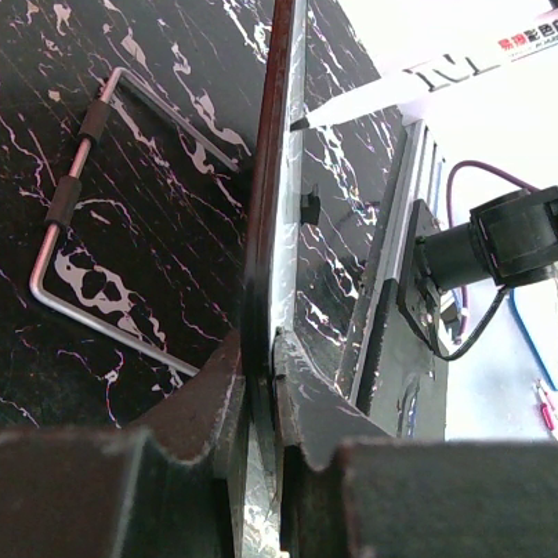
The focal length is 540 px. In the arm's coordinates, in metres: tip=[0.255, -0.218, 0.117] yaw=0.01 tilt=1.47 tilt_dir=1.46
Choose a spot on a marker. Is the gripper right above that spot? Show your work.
Marker: pixel (557, 26)
Where the gripper would land: (47, 417)
Gap right in the picture ≈ 0.030 m
Gap up in the picture ≈ 0.089 m
Picture right, in the arm's axes = (cos(yaw), sin(yaw)) = (cos(0.01), sin(0.01)) = (1.000, 0.010)
Picture up, in the arm's axes = (-sin(yaw), cos(yaw)) = (-0.010, 1.000)
Move = gap right × picture right + gap up × picture up = 0.030 × (1.000, 0.010) + 0.089 × (-0.010, 1.000) = (0.029, 0.089) m
Target = tip + move = (0.255, -0.218) + (0.029, 0.089) = (0.284, -0.129) m
Length of the move = √(0.029² + 0.089²) = 0.094 m
Lined up (within 0.02 m)? 0.094 ≥ 0.02, so no
